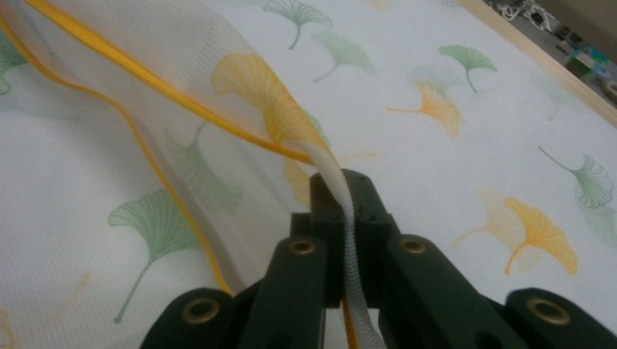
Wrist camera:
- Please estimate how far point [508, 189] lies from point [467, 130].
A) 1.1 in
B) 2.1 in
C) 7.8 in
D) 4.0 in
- B) 2.1 in
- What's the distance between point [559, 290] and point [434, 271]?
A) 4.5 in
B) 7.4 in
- B) 7.4 in
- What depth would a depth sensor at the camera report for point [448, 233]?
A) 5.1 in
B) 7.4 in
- B) 7.4 in
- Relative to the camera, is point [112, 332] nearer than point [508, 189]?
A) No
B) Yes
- B) Yes
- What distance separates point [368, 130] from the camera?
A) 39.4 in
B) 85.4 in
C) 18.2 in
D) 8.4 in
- D) 8.4 in
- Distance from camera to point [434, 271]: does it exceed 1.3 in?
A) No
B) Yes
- B) Yes
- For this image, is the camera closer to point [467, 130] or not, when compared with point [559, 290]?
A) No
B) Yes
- A) No
